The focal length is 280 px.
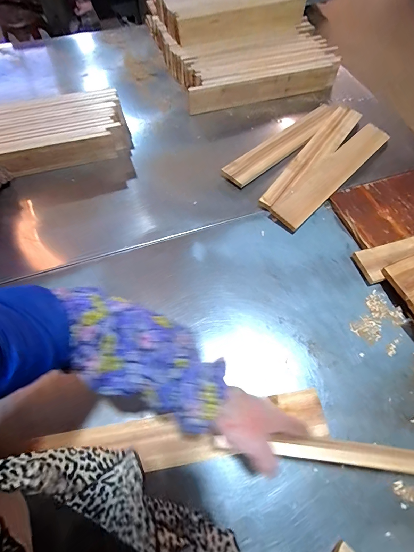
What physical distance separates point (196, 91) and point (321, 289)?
70.2 cm

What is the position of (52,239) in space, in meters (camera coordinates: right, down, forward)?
(-0.408, -0.097, 0.728)

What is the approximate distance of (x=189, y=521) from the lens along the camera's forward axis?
258 millimetres

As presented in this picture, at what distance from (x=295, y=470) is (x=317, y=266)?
1.320 ft

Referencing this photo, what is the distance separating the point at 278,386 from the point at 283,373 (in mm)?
29

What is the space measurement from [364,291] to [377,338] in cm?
10.4

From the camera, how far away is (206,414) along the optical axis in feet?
1.11

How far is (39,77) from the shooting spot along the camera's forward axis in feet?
3.07

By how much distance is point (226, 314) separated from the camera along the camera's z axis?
1.934 feet

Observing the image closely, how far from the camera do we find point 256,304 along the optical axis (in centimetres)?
59.7

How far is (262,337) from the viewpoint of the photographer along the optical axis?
568 millimetres

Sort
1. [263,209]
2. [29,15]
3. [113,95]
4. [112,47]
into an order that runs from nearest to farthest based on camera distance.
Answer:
[263,209] < [113,95] < [112,47] < [29,15]

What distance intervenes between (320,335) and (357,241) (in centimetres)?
26.3

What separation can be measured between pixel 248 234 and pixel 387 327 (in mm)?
356

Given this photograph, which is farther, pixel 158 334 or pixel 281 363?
pixel 281 363

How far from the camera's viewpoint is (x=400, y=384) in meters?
0.52

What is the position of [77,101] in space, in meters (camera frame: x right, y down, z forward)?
(-0.369, -0.501, 0.791)

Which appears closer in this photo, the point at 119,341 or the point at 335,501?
the point at 119,341

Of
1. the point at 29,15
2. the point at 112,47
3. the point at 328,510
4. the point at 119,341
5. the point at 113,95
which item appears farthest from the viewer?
the point at 29,15

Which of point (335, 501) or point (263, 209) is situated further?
point (263, 209)

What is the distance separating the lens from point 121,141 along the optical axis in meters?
0.80

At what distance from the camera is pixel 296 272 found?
2.058 feet

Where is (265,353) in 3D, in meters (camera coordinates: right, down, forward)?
(0.118, 0.155, 0.553)
